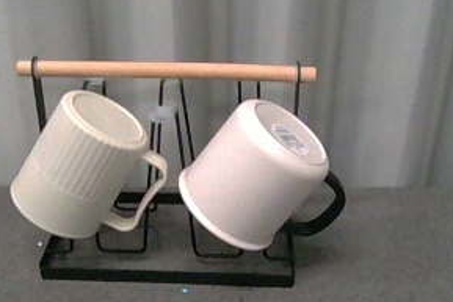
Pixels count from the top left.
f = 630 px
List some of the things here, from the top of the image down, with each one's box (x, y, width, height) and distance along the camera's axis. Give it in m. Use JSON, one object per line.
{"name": "black dish rack", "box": [19, 58, 296, 230], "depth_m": 0.598}
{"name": "white cup", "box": [11, 91, 157, 147], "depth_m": 0.479}
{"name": "white cup", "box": [179, 99, 166, 151], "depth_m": 0.467}

